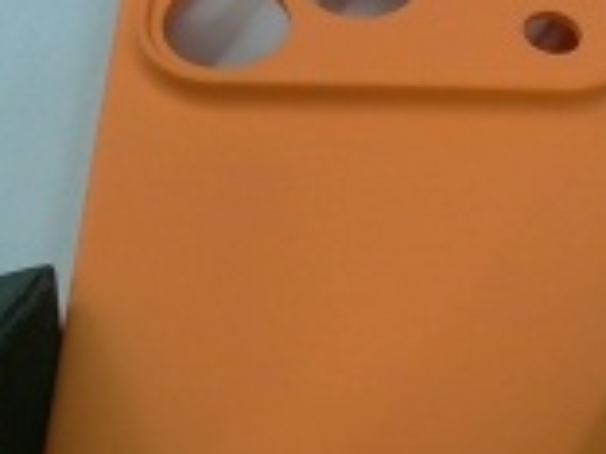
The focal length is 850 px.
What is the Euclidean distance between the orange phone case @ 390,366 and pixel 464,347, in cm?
0.8 centimetres.
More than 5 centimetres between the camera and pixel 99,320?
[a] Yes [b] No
a
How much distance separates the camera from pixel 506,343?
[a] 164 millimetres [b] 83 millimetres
b
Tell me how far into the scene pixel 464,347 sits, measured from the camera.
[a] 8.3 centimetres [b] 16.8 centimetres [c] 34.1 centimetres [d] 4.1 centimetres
a
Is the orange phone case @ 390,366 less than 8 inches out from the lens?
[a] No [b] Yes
b
